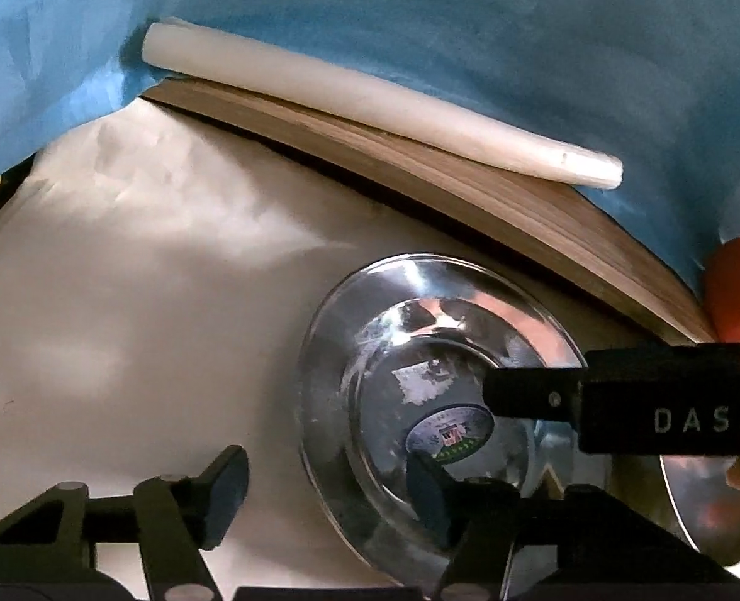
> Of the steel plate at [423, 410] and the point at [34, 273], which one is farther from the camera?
The steel plate at [423, 410]
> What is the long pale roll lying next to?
A brown wooden board
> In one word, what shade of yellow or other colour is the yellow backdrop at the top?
Blue
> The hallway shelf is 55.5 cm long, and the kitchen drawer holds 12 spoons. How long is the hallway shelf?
The hallway shelf is 55.5 cm long.
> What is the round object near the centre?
A shiny metal plate
